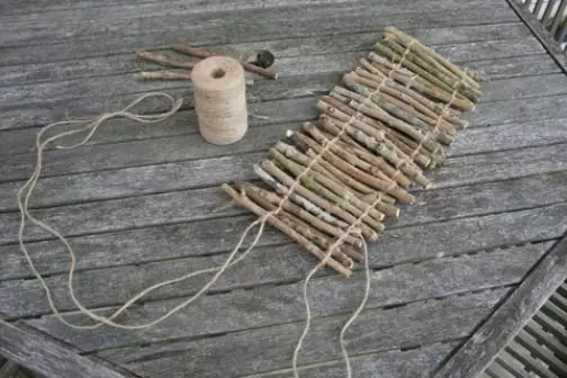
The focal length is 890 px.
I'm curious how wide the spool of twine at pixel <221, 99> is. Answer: 0.07 meters
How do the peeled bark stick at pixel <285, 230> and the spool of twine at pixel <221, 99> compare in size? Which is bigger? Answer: The peeled bark stick
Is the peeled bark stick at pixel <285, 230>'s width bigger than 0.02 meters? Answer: Nope
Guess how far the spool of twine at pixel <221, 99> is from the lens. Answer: 1.21 meters
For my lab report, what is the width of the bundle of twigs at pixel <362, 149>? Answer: 0.19 meters
